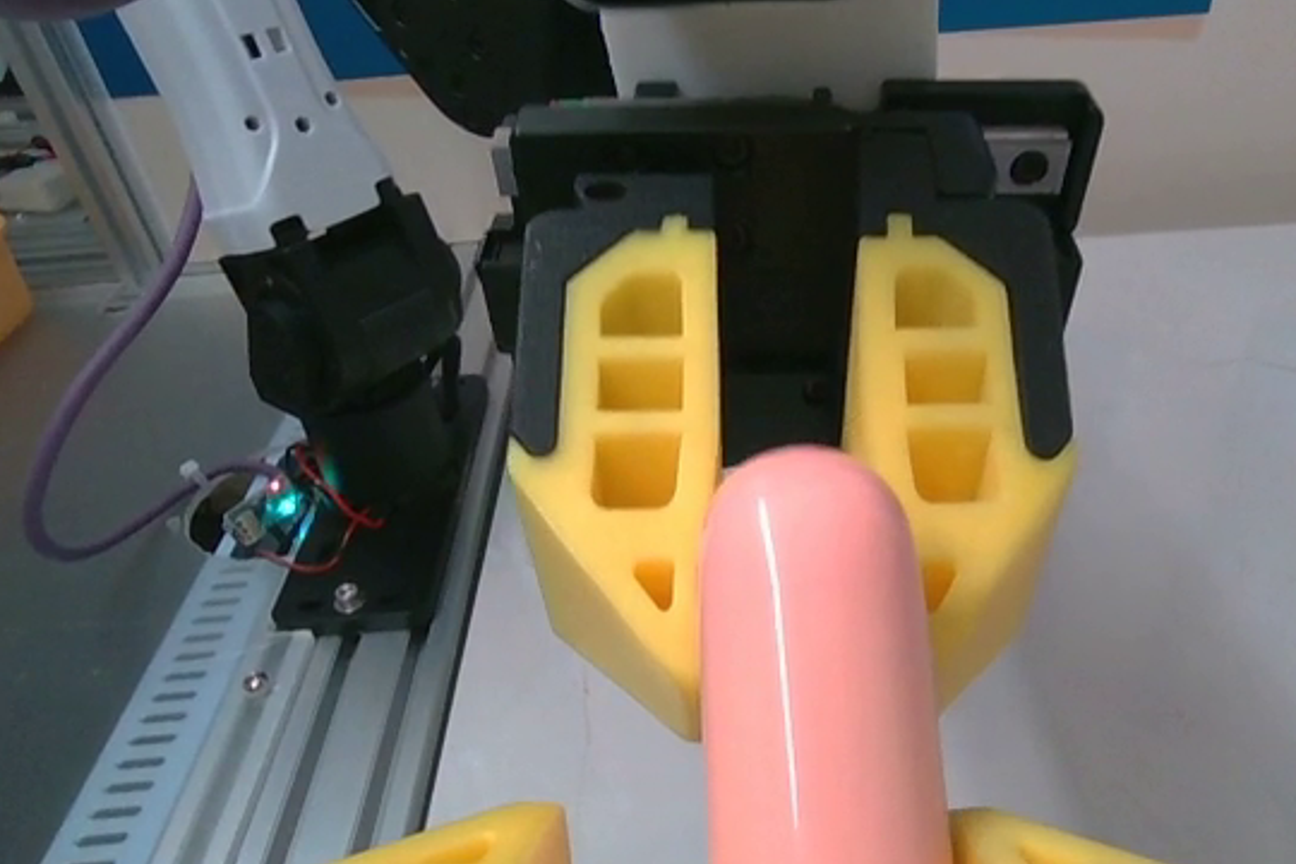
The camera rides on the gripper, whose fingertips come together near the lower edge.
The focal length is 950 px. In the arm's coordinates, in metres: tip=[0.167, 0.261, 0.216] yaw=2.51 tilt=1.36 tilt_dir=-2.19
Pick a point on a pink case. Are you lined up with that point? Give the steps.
Pink case: pixel (829, 812)
Going straight down, the gripper lands at: (755, 850)
Offset right in the image ≈ 0.006 m
Offset up in the image ≈ -0.010 m, after correcting for the viewing angle (in raw pixels, the point is above the landing spot)
Image right, in the arm's axes = (cos(yaw), sin(yaw)) = (cos(2.51), sin(2.51)) = (-0.807, 0.590)
Image up, in the arm's axes = (-sin(yaw), cos(yaw)) = (-0.590, -0.807)
Move = offset right × image right + offset up × image up = 0.006 × (-0.807, 0.590) + (-0.010) × (-0.590, -0.807) = (0.001, 0.012) m
New position = tip + move = (0.167, 0.261) + (0.001, 0.012) = (0.168, 0.273) m
Distance to move = √(0.001² + 0.012²) = 0.012 m
Lined up (within 0.02 m)? 0.012 < 0.02, so yes
